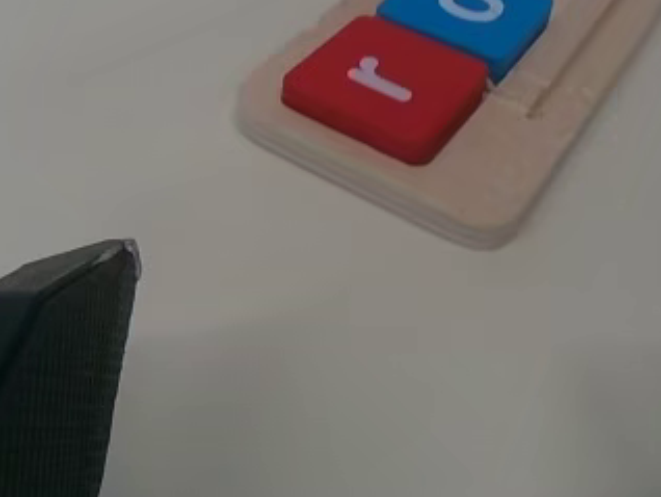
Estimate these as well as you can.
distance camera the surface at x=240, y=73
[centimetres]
18.3 cm.
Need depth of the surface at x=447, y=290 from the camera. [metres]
0.146 m.
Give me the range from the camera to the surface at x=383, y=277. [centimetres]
14.8 cm.
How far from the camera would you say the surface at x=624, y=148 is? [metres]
0.171 m.
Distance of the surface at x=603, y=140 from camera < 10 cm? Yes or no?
No.
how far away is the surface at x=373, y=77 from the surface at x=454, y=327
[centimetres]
5.3 cm.
